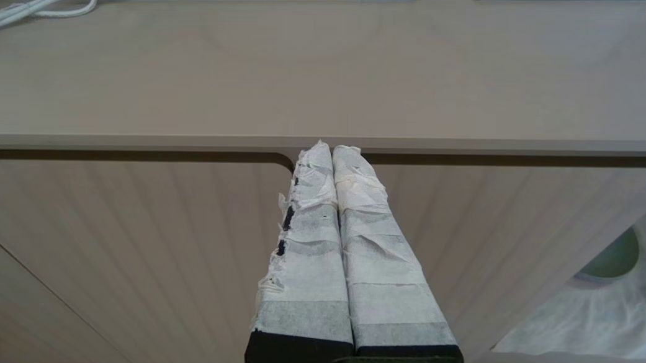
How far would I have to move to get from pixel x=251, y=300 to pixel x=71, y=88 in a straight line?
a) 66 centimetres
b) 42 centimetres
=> b
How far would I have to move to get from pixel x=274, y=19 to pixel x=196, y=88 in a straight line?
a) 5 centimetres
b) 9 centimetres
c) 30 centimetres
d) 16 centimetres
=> d
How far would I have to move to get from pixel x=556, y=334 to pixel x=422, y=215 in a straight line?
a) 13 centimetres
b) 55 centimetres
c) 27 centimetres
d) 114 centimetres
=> b
